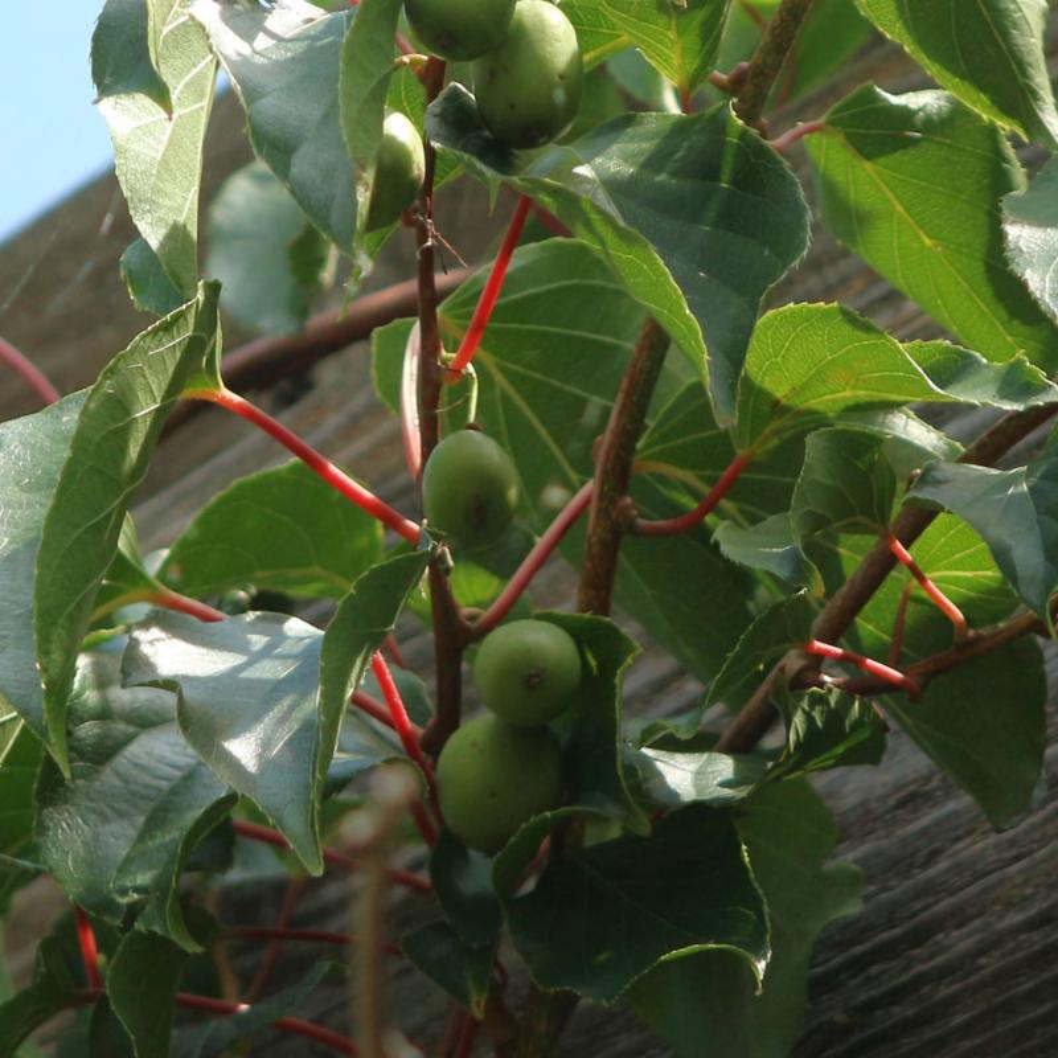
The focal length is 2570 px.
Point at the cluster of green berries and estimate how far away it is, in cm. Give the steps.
Pixel: (509, 734)
Endpoints: (475, 848), (544, 620)
Apparent size = √((544 - 475)² + (848 - 620)²) = 238 px
Actual size ≈ 4.3 cm
Distance from the camera = focal length × actual size / apparent size = 2570 × 4.3 / 238 = 46.4 cm
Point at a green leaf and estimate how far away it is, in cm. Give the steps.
Pixel: (109, 487)
Endpoints: (49, 749), (208, 284)
Apparent size = √((208 - 49)² + (749 - 284)²) = 491 px
Actual size ≈ 8.0 cm
Distance from the camera = focal length × actual size / apparent size = 2570 × 8.0 / 491 = 41.9 cm
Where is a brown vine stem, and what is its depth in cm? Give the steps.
Pixel: (431, 434)
Endpoints: (431, 58), (442, 746)
Apparent size = √((442 - 431)² + (746 - 58)²) = 688 px
Actual size ≈ 12.6 cm
Distance from the camera = focal length × actual size / apparent size = 2570 × 12.6 / 688 = 47.1 cm
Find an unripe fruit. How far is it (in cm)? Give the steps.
Pixel: (496, 780)
Endpoints: (451, 831), (544, 728)
Apparent size = √((544 - 451)² + (831 - 728)²) = 139 px
Actual size ≈ 2.5 cm
Distance from the camera = focal length × actual size / apparent size = 2570 × 2.5 / 139 = 46.2 cm
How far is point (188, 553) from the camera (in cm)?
56.5
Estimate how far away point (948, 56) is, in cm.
46.5
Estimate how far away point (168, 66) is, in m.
0.448
